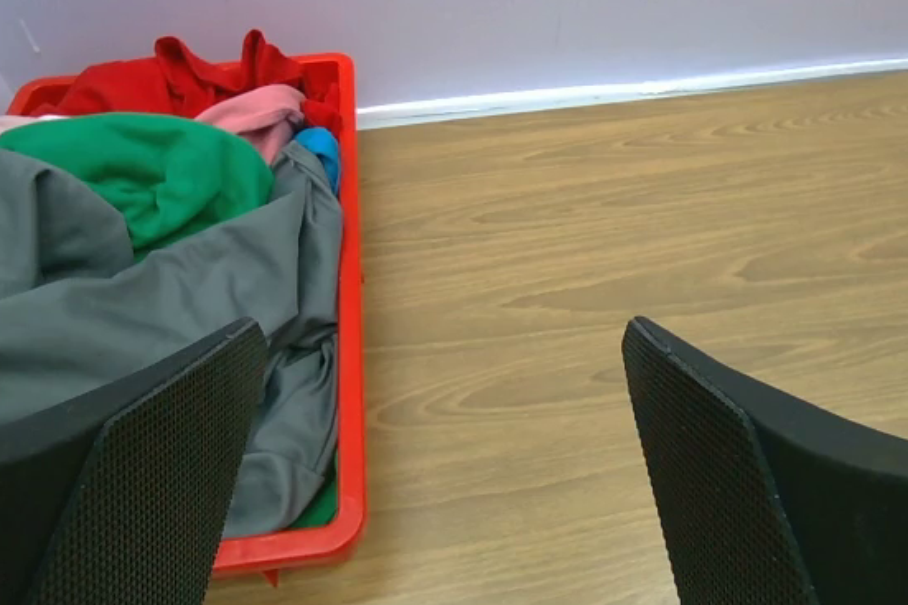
Input: Moving the green shirt @ [150, 170] which way, left or right, would make it more off-centre in the picture?
Output: left
Input: If the camera pans left, will the grey shirt @ [134, 294] drift toward the middle of the frame?
Output: yes
